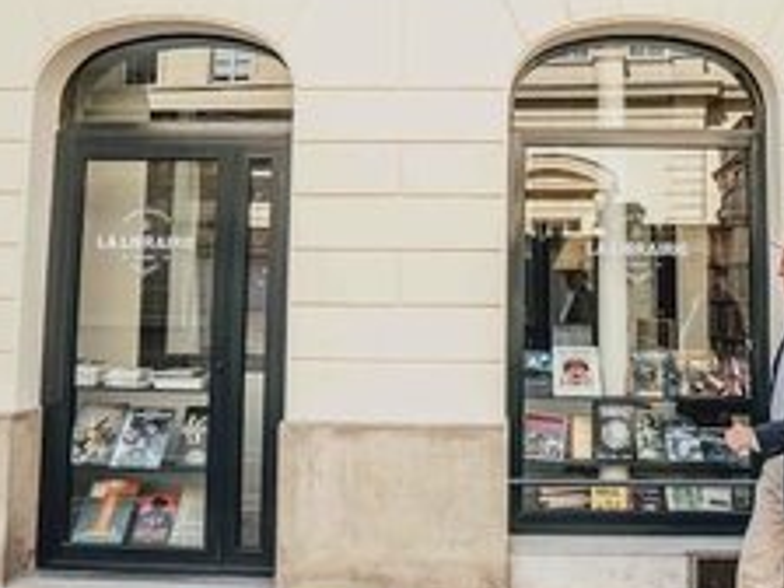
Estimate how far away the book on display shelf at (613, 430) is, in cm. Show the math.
Opposite edges: (614, 400), (616, 461)
Real span ≈ 38.9 cm
Apparent span = √((616 − 614)² + (461 − 400)²) = 61 px
Focal length ≈ 890 px
Depth = focal length × real span / apparent span = 890 × 38.9 / 61 = 567.6 cm
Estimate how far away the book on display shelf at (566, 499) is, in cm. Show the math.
Opposite edges: (536, 498), (590, 497)
Real span ≈ 33.3 cm
Apparent span = √((590 − 536)² + (498 − 497)²) = 54 px
Depth = focal length × real span / apparent span = 890 × 33.3 / 54 = 548.8 cm
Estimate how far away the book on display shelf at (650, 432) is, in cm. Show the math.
Opposite edges: (649, 409), (651, 462)
Real span ≈ 33.4 cm
Apparent span = √((651 − 649)² + (462 − 409)²) = 53 px
Depth = focal length × real span / apparent span = 890 × 33.4 / 53 = 560.9 cm
